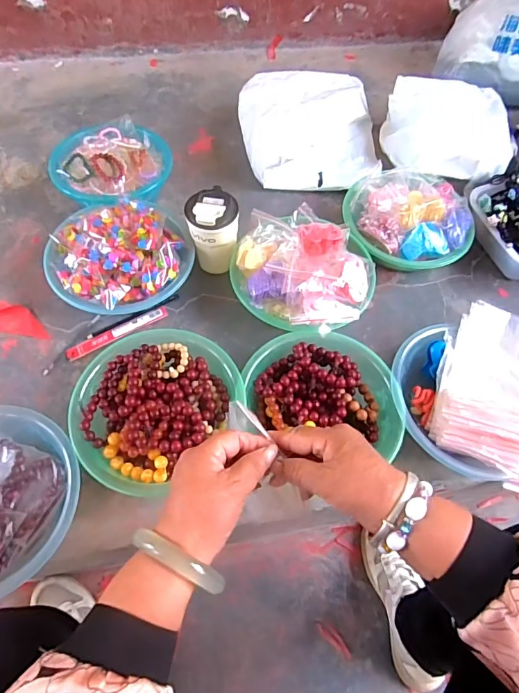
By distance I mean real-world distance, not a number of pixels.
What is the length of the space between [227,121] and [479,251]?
0.63 meters

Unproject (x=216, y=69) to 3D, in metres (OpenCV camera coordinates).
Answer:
(-0.111, -0.724, 1.145)

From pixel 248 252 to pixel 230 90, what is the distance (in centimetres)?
61.6

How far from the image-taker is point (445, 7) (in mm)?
1228

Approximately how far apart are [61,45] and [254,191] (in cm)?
69.4

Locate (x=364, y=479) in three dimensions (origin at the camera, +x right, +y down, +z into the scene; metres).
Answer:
(0.078, 0.098, 0.324)

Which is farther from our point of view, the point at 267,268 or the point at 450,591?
the point at 267,268

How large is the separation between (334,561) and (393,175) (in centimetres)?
71.0

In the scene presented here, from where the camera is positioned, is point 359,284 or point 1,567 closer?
point 1,567

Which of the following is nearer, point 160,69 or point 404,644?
point 404,644

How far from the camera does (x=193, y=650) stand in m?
0.68

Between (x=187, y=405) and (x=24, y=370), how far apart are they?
0.969ft

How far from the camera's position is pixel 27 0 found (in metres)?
1.03

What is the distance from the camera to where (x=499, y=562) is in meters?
0.30

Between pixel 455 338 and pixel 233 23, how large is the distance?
1032 mm

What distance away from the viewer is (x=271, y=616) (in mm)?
707

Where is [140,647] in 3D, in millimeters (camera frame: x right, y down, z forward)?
(-81, 205, 299)

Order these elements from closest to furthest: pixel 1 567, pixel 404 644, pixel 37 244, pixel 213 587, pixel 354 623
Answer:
pixel 213 587 < pixel 1 567 < pixel 404 644 < pixel 354 623 < pixel 37 244

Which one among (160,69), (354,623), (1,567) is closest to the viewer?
(1,567)

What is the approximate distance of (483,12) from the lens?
1.06 meters

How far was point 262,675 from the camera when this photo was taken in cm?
67.9

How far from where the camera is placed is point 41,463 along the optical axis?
1.938 ft

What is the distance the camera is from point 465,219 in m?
0.80
